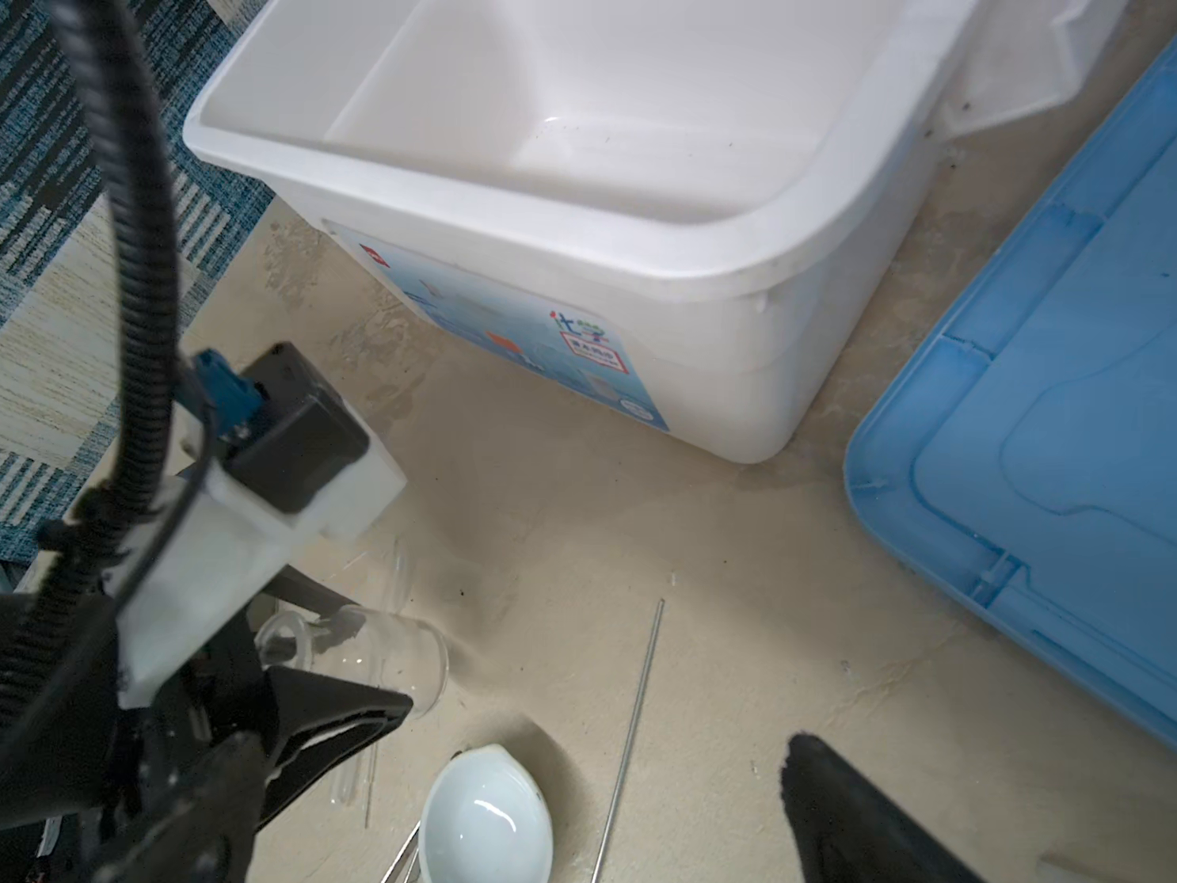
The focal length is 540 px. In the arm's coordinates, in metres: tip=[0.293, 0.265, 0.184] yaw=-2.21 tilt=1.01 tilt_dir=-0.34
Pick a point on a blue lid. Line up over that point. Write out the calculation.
Blue lid: pixel (1068, 466)
Going straight down, the gripper lands at: (684, 765)
Error right in the picture ≈ 0.161 m
Error up in the picture ≈ 0.095 m
Picture right, in the arm's axes = (cos(yaw), sin(yaw)) = (cos(-2.21), sin(-2.21)) = (-0.597, -0.803)
Picture up, in the arm's axes = (-sin(yaw), cos(yaw)) = (0.803, -0.597)
Move = error right * picture right + error up * picture up = 0.161 * (-0.597, -0.803) + 0.095 * (0.803, -0.597) = (-0.020, -0.186) m
Target = tip + move = (0.293, 0.265) + (-0.020, -0.186) = (0.273, 0.079) m
Distance to move = sqrt((-0.020)^2 + (-0.186)^2) = 0.187 m
Lined up before moving (within 0.02 m)? 0.187 >= 0.02, so no
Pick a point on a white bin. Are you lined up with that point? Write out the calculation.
White bin: pixel (630, 186)
Going straight down, the gripper lands at: (684, 765)
Error right in the picture ≈ 0.015 m (as if seen from straight overhead; perspective puts the point's pixel left of the landing spot)
Error up in the picture ≈ 0.319 m
Picture right, in the arm's axes = (cos(yaw), sin(yaw)) = (cos(-2.21), sin(-2.21)) = (-0.597, -0.803)
Picture up, in the arm's axes = (-sin(yaw), cos(yaw)) = (0.803, -0.597)
Move = error right * picture right + error up * picture up = 0.015 * (-0.597, -0.803) + 0.319 * (0.803, -0.597) = (0.247, -0.202) m
Target = tip + move = (0.293, 0.265) + (0.247, -0.202) = (0.540, 0.063) m
Distance to move = sqrt(0.247^2 + (-0.202)^2) = 0.319 m
Lined up (within 0.02 m)? 0.319 >= 0.02, so no
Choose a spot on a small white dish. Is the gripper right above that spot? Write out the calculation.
Small white dish: pixel (487, 829)
Going straight down, the gripper lands at: (684, 765)
Error right in the picture ≈ -0.089 m
Error up in the picture ≈ -0.023 m
Picture right, in the arm's axes = (cos(yaw), sin(yaw)) = (cos(-2.21), sin(-2.21)) = (-0.597, -0.803)
Picture up, in the arm's axes = (-sin(yaw), cos(yaw)) = (0.803, -0.597)
Move = error right * picture right + error up * picture up = -0.089 * (-0.597, -0.803) + (-0.023) * (0.803, -0.597) = (0.035, 0.085) m
Target = tip + move = (0.293, 0.265) + (0.035, 0.085) = (0.328, 0.350) m
Distance to move = sqrt(0.035^2 + 0.085^2) = 0.092 m
Lined up (within 0.02 m)? 0.092 >= 0.02, so no
